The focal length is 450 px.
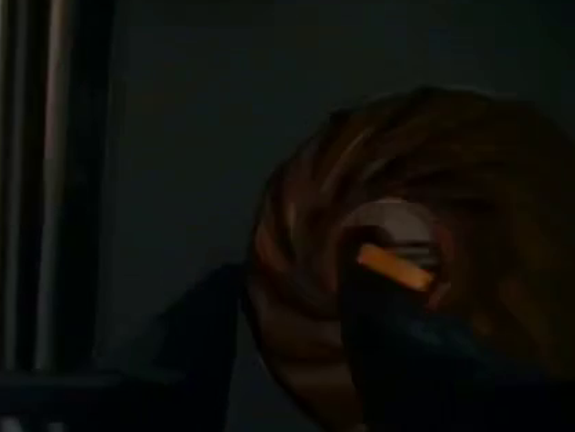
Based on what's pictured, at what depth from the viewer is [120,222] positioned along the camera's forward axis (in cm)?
21.5

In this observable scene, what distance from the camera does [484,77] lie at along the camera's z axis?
0.192 meters

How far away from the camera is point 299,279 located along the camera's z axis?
0.112m

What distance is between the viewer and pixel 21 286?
0.667 ft

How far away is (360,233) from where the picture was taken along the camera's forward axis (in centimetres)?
11.2

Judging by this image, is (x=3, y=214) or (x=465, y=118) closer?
(x=465, y=118)

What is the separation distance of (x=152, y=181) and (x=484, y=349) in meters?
0.178

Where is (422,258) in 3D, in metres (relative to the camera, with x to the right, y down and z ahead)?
(0.033, 0.011, 0.113)

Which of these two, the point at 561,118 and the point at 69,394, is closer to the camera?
the point at 69,394

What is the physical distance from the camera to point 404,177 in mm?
114

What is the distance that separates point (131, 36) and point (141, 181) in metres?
0.073

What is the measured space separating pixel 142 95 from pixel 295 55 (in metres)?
0.077

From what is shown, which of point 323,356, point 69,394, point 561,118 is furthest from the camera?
point 561,118

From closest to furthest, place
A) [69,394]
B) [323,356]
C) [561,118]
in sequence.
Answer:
[69,394], [323,356], [561,118]

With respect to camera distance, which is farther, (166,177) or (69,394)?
(166,177)

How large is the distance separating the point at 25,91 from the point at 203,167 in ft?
0.305

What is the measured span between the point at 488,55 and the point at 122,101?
0.168 meters

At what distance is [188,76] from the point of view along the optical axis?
0.211 m

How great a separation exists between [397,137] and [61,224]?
16.3cm

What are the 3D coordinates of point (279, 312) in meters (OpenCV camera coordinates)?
(-0.002, 0.024, 0.111)

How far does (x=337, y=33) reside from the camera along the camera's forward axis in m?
0.201

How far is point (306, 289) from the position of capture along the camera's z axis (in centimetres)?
11.1

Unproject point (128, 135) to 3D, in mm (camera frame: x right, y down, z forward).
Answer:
(-79, -39, 215)
